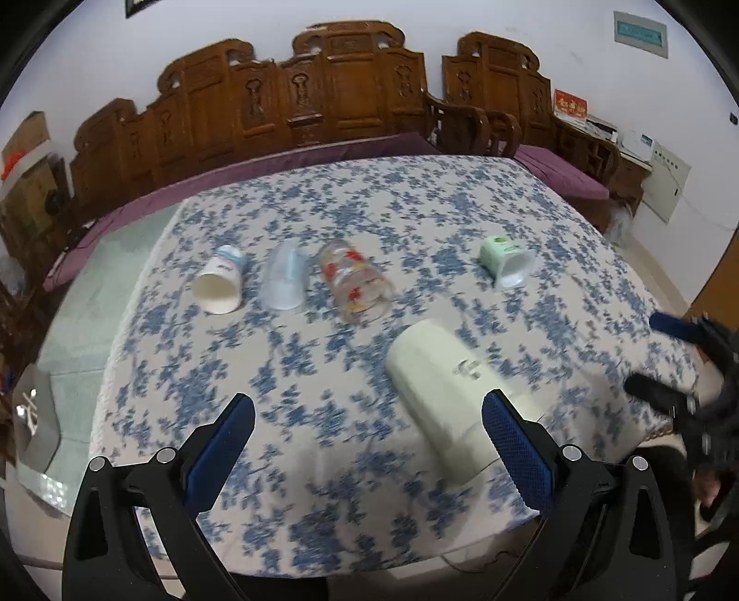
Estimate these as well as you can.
Tell me the depth offset from point <488, 477> to point <350, 313>.
approx. 13.0 centimeters
From this vantage point, how far off is point <309, 539>?
approx. 18.7 centimeters
what depth is point <351, 392> at
approx. 28.1 centimeters
